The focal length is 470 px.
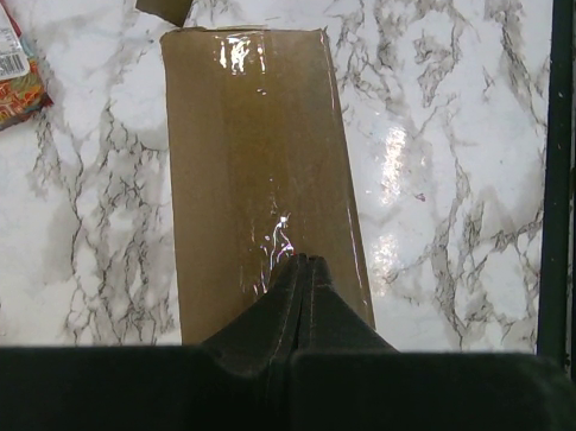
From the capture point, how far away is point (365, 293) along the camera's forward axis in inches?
6.30

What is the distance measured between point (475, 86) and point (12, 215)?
0.37 meters

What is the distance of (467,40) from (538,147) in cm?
11.6

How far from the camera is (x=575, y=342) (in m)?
0.35

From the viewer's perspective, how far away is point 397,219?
35.6 cm

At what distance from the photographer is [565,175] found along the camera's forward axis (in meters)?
0.39

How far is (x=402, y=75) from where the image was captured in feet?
1.27

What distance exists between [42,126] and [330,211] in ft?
0.88

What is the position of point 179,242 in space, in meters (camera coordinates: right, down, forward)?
(-0.035, 0.009, 0.155)

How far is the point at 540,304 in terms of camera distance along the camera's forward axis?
1.161ft

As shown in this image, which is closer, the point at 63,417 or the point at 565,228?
the point at 63,417

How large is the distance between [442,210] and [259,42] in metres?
0.24

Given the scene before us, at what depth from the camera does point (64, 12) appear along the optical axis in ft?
1.21

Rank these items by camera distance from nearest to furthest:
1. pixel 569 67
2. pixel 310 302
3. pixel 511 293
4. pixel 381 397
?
pixel 381 397
pixel 310 302
pixel 511 293
pixel 569 67

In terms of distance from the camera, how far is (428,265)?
35.0 cm

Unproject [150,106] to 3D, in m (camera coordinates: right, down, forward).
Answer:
(-0.102, -0.082, 0.356)

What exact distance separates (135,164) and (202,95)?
0.20 m

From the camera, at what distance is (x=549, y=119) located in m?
0.40

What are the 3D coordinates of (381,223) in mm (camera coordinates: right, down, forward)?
(73, 6, 354)

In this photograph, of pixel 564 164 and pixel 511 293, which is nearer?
pixel 511 293

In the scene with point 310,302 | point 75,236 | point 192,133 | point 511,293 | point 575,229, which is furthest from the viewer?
point 575,229
